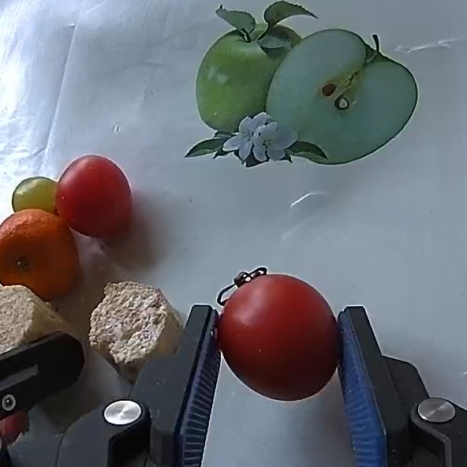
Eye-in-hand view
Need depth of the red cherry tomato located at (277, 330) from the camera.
10.8 centimetres
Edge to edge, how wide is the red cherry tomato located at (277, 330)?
3.1 centimetres
